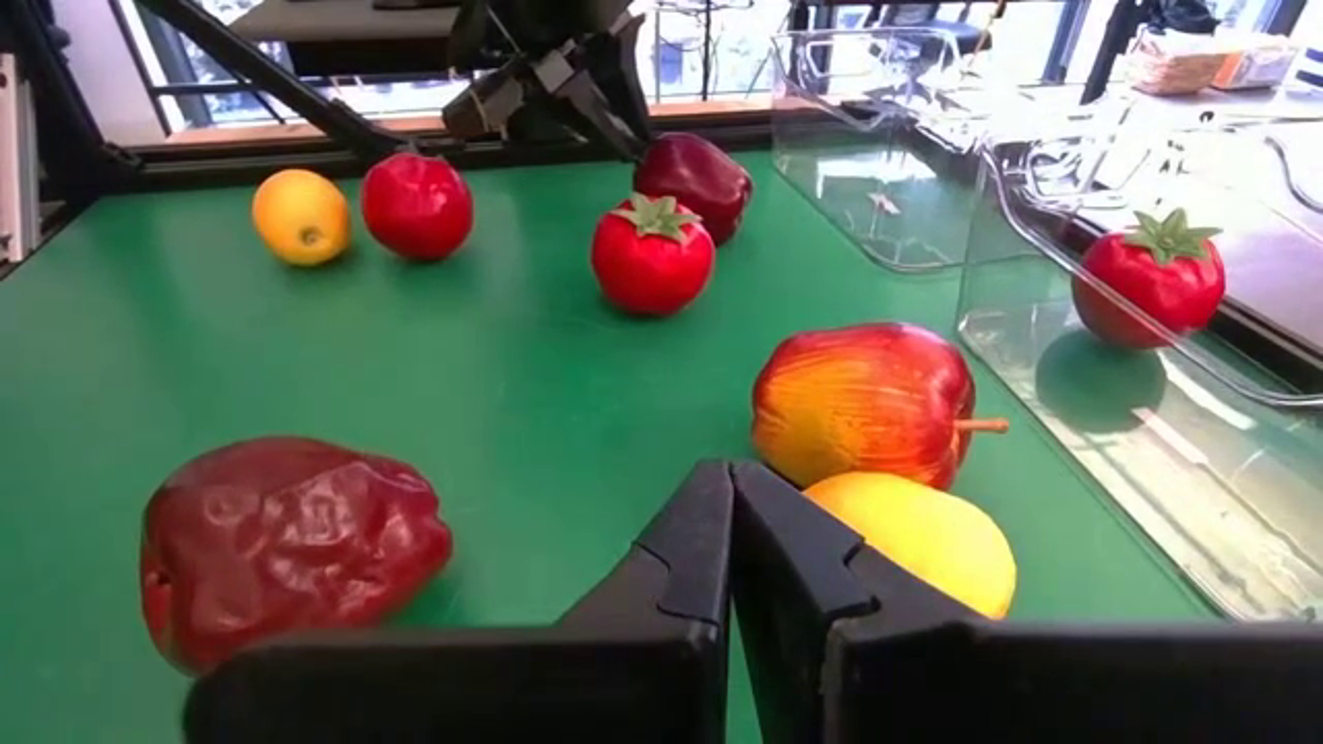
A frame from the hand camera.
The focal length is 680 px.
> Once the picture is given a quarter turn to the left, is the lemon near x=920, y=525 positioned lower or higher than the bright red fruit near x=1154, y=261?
Lower
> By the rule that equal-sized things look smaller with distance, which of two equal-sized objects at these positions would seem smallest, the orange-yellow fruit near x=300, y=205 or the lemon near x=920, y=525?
The orange-yellow fruit
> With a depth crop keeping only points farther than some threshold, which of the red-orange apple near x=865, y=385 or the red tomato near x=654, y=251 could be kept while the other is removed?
The red tomato
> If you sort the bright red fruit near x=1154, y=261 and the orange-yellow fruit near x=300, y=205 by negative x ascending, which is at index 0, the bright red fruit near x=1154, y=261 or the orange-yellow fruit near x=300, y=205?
The bright red fruit
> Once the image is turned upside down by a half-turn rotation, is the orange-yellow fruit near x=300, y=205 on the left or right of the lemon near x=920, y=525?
Right
